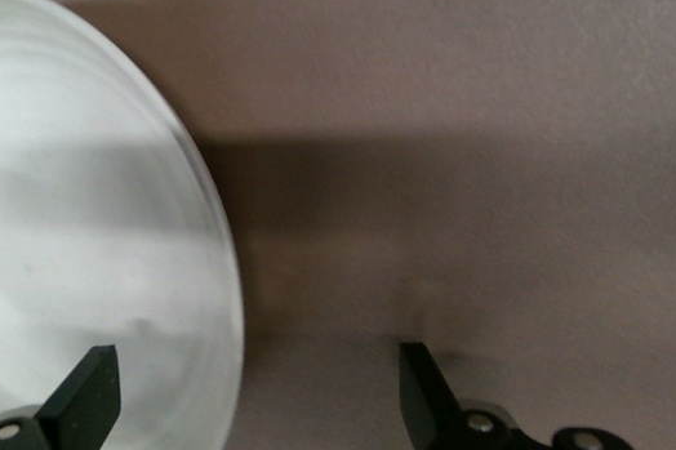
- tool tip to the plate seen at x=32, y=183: 10 centimetres
